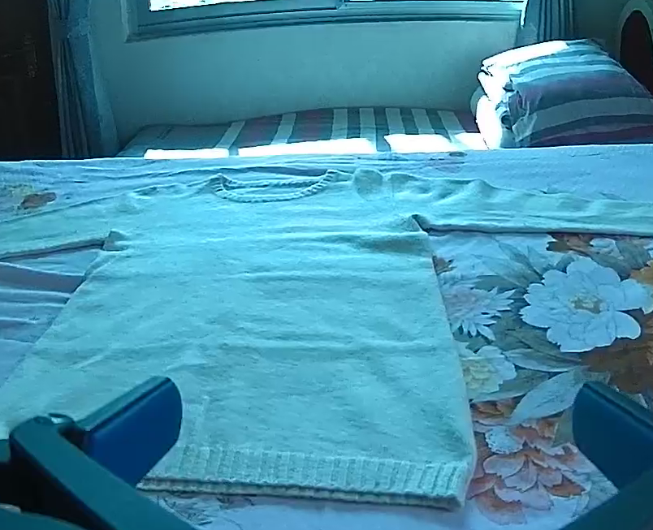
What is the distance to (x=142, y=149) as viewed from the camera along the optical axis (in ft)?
6.820

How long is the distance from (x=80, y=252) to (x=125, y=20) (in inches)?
74.74

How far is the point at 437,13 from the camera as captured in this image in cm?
220.2

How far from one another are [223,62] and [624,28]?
5.210 feet

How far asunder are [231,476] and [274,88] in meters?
2.152

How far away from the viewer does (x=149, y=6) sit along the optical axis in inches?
89.97

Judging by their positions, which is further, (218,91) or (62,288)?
(218,91)

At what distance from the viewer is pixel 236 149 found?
203.1cm

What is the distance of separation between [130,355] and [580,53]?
178.5 centimetres

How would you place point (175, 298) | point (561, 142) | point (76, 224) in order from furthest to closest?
point (561, 142) > point (76, 224) > point (175, 298)

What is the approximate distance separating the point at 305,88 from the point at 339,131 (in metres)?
0.340

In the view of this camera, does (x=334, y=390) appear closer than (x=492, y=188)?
Yes

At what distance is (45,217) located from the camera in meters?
0.773

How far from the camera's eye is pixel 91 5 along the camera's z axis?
7.177 ft

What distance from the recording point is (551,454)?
0.363 metres

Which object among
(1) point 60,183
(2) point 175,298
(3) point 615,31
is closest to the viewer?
(2) point 175,298

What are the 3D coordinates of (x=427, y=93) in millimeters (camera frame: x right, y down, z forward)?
(393, -676, 2313)

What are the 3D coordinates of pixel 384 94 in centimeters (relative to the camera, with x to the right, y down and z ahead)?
(22.3, -67.2, 232.9)

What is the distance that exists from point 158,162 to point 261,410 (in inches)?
25.21

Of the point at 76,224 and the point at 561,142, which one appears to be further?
the point at 561,142

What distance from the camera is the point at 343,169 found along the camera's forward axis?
86.8 centimetres

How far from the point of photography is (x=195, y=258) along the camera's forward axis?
63.5 centimetres

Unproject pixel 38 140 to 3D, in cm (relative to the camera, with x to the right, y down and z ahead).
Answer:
(-127.7, -53.1, 242.9)
